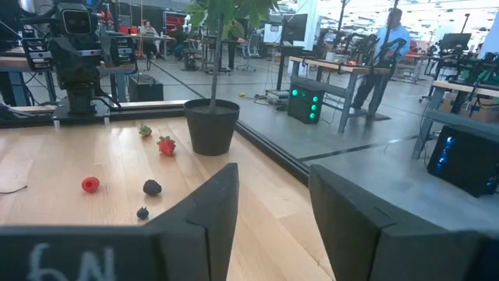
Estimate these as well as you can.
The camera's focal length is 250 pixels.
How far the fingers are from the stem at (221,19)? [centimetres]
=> 42.3cm
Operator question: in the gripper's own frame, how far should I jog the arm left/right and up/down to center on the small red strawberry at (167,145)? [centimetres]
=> 17.9cm to the left / 13.4cm down
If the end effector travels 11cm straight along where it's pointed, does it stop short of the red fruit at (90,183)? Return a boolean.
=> true
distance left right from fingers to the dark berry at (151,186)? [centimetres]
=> 16.2cm to the left
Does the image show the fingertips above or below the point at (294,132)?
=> below
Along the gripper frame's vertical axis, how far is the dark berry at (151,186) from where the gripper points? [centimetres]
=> 14.6cm down
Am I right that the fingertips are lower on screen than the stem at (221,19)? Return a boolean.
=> true
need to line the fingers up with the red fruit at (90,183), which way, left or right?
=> left
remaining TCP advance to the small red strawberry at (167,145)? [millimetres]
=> 379mm
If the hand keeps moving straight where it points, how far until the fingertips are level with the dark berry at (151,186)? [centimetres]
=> 24.1cm
